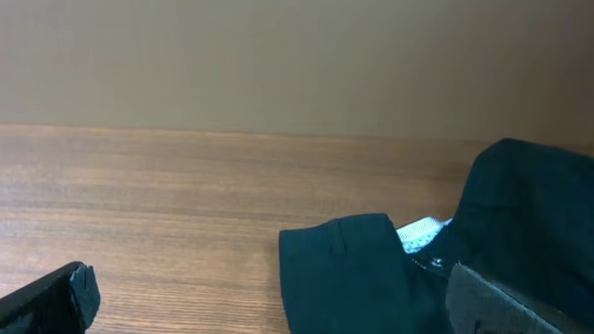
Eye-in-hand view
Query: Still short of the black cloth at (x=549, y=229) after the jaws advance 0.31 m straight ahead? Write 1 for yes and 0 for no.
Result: 0
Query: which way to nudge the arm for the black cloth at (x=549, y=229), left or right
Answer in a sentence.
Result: The black cloth at (x=549, y=229) is positioned to the gripper's right.
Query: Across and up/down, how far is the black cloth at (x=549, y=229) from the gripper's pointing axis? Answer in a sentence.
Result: The sideways and vertical offset from the gripper's axis to the black cloth at (x=549, y=229) is 0.241 m to the right and 0.136 m down.
